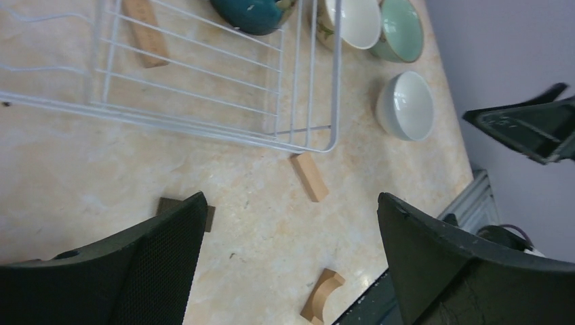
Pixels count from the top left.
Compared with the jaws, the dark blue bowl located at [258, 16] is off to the left.
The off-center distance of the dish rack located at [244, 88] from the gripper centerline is 0.064 m left.
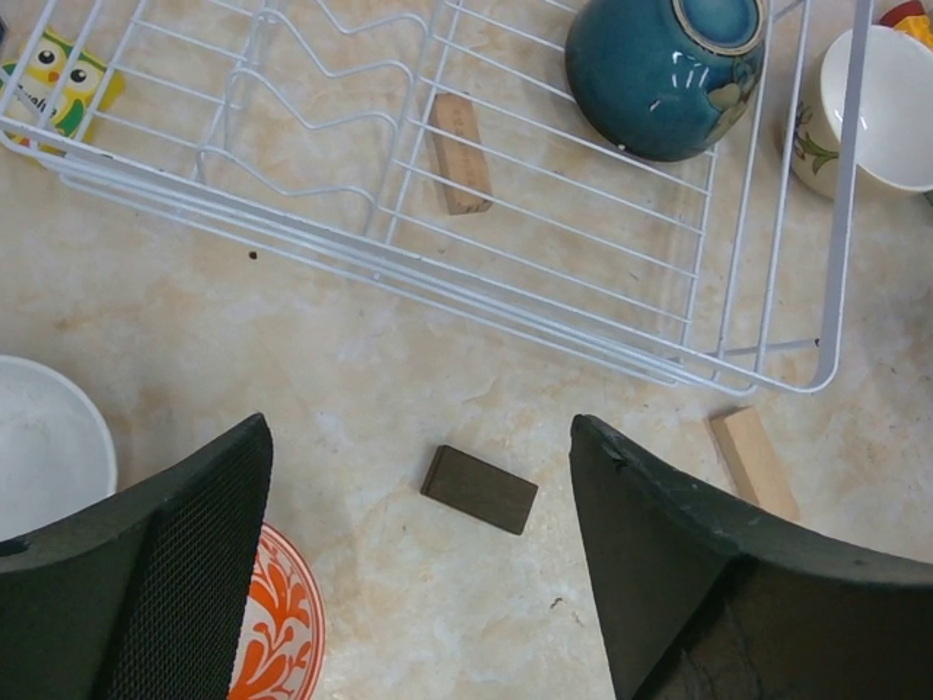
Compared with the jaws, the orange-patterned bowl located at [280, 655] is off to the left.
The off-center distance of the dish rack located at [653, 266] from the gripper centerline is 0.153 m right.
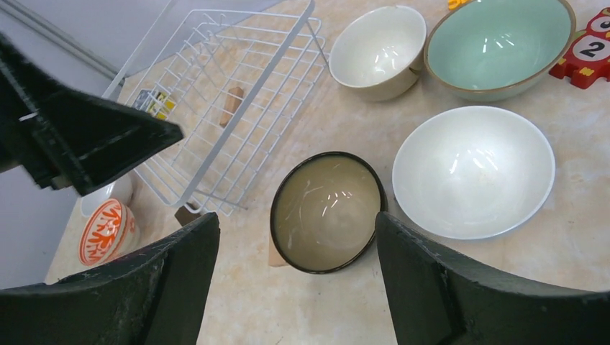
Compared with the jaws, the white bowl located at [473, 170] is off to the right.
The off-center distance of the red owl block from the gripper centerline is 0.258 m right.
